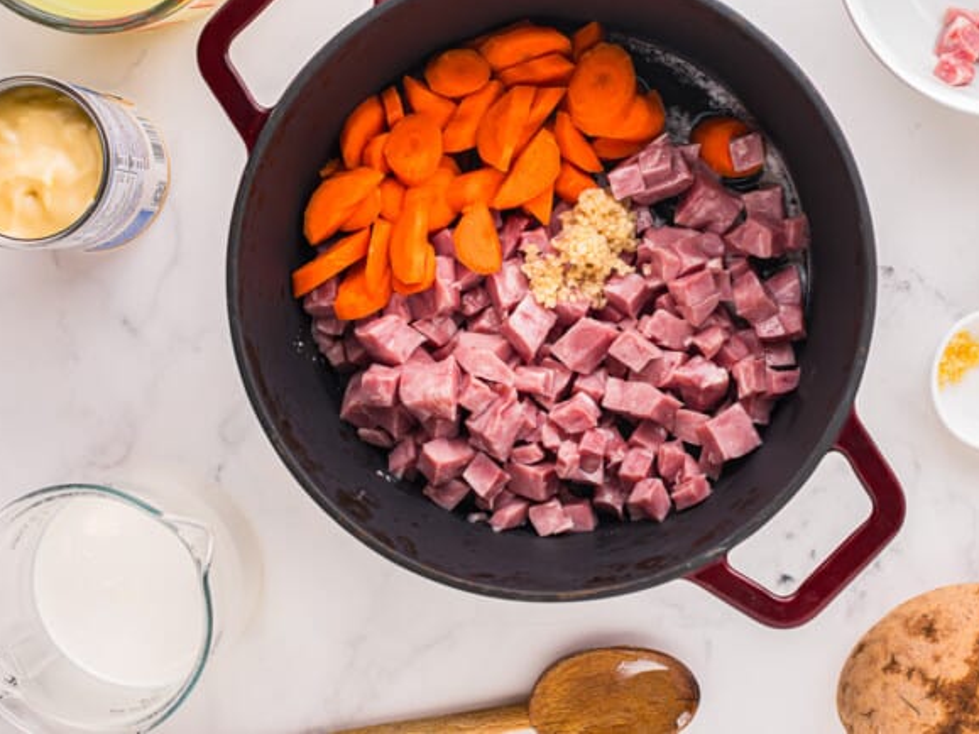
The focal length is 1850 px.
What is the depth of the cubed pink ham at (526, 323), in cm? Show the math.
Opposite edges: (551, 310), (519, 354)
Physical size ≈ 2.3 cm
Apparent size = √((551 - 519)² + (354 - 310)²) = 54 px
Depth = focal length · physical size / apparent size = 1850 · 2.3 / 54 = 78.8 cm
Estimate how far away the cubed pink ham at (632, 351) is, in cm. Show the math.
Opposite edges: (620, 332), (656, 359)
Physical size ≈ 1.9 cm
Apparent size = √((656 - 620)² + (359 - 332)²) = 45 px
Depth = focal length · physical size / apparent size = 1850 · 1.9 / 45 = 78.1 cm
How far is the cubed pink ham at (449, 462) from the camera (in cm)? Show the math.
Opposite edges: (417, 456), (473, 456)
Physical size ≈ 2.3 cm
Apparent size = 473 - 417 = 56 px
Depth = focal length · physical size / apparent size = 1850 · 2.3 / 56 = 76.0 cm
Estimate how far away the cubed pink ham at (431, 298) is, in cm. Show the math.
Opposite edges: (408, 298), (461, 298)
Physical size ≈ 2.2 cm
Apparent size = 461 - 408 = 53 px
Depth = focal length · physical size / apparent size = 1850 · 2.2 / 53 = 76.8 cm
